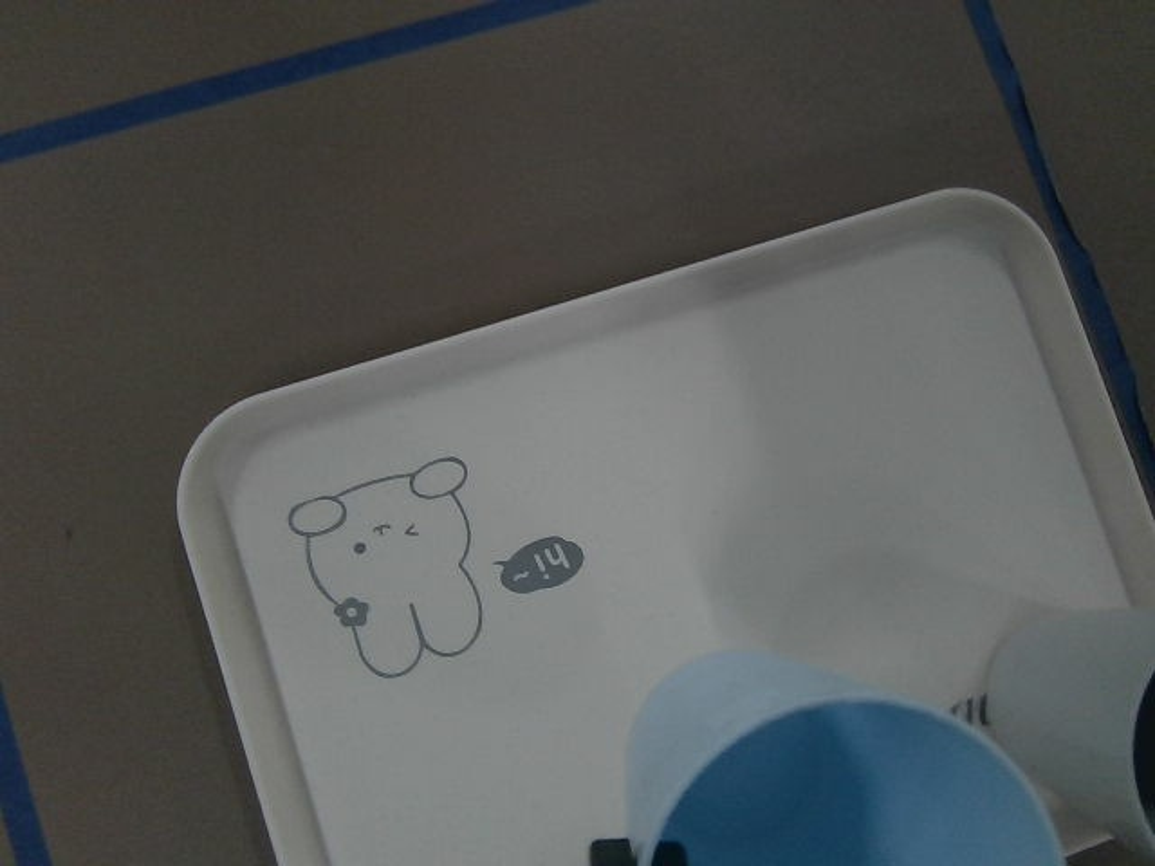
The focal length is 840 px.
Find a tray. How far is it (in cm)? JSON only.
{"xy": [596, 451], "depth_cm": 28.7}
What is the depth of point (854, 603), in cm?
28.8
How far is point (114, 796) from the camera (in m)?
0.264
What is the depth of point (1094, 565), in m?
0.295
